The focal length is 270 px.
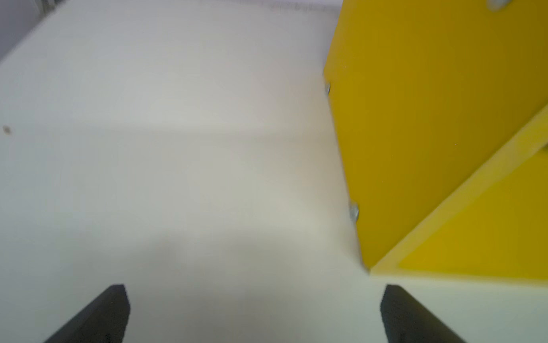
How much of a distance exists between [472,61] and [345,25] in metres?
0.147

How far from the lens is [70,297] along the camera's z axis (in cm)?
13.9

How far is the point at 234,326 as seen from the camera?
0.476 feet

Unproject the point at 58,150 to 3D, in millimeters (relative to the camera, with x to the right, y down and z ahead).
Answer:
(-162, -15, 187)

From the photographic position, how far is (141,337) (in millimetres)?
136

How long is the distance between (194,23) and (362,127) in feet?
0.832

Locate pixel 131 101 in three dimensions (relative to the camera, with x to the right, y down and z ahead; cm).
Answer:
(-12.8, -5.9, 22.5)

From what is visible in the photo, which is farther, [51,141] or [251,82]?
[251,82]

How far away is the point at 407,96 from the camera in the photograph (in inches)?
5.48

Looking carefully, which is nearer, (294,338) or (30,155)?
(294,338)

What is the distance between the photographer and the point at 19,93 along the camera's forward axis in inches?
8.37

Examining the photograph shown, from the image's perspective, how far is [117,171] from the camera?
18.5cm

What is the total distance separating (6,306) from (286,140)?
19.7 centimetres

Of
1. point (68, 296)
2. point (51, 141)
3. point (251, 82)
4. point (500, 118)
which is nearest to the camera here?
point (500, 118)

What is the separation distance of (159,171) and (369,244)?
0.149 m

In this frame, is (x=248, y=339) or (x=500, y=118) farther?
(x=248, y=339)

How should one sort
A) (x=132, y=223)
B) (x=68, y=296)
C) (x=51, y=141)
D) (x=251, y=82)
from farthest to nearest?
(x=251, y=82), (x=51, y=141), (x=132, y=223), (x=68, y=296)

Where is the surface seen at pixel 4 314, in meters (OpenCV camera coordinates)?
(-0.137, 0.068, 0.130)

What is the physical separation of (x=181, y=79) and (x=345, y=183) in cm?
17.8

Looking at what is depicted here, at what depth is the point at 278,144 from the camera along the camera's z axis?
0.222m

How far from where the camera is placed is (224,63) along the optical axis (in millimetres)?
276

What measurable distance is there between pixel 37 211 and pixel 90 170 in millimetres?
38

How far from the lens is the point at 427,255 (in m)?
0.179
